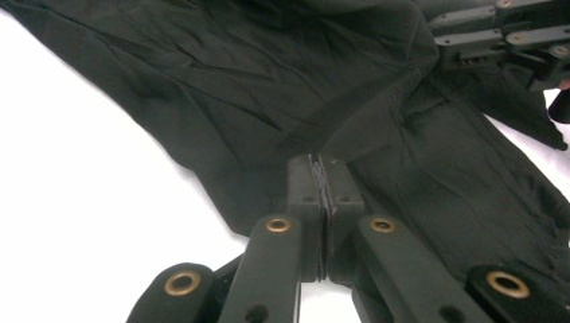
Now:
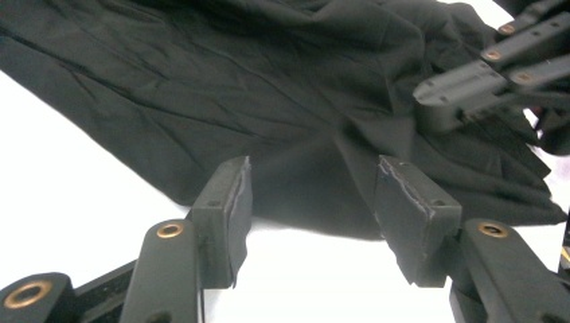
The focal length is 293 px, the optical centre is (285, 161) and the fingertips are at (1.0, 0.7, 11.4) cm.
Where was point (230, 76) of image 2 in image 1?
[262, 66]
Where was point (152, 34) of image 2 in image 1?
[188, 20]
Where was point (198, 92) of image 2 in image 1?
[231, 77]
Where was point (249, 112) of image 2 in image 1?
[280, 105]
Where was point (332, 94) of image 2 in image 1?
[361, 96]
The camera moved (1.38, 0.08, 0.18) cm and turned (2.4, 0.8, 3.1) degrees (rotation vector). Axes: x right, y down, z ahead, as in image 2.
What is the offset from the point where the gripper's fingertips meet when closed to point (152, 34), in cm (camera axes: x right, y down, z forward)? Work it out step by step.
In image 1: (188, 20)
Lens distortion: small
With the camera's turn undone = (188, 20) rotated by (-2.4, -0.8, -3.1) degrees = (178, 40)
Shift in x = 178 - 152 = 26 px
Pixels from centre = 178 - 285 = -107 px
Depth = (focal length · move right - pixels from centre · move ahead) / shift = (293 · 1.38 - (-107) · 0.18) / 26 = (404.34 - (-19.26)) / 26 = 423.6 / 26 = 16.3 cm
Right of the camera ≈ -7.5 cm
Down from the camera ≈ -7.2 cm
Offset = (right, down, depth) - fingertips = (-7.5, -7.2, 16.3) - (1.0, 0.7, 11.4) = (-8.5, -7.9, 4.9) cm
Would closing now pinch that exact spot? no
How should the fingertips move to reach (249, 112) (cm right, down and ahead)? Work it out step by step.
In image 1: (280, 105)
Lens distortion: small
With the camera's turn undone = (280, 105) rotated by (-2.4, -0.8, -3.1) degrees = (273, 118)
Shift in x = 273 - 249 = 24 px
Pixels from centre = 273 - 285 = -12 px
Depth = (focal length · move right - pixels from centre · move ahead) / shift = (293 · 1.38 - (-12) · 0.18) / 24 = (404.34 - (-2.16)) / 24 = 406.5 / 24 = 16.9 cm
Right of the camera = (x - centre x) · depth / focal length = (249 - 285) · 16.9 / 293 = -2.1 cm
Down from the camera = (y - centre y) · depth / focal length = (112 - 161) · 16.9 / 293 = -2.8 cm
Offset = (right, down, depth) - fingertips = (-2.1, -2.8, 16.9) - (1.0, 0.7, 11.4) = (-3.1, -3.5, 5.5) cm
Would closing now pinch that exact spot? no
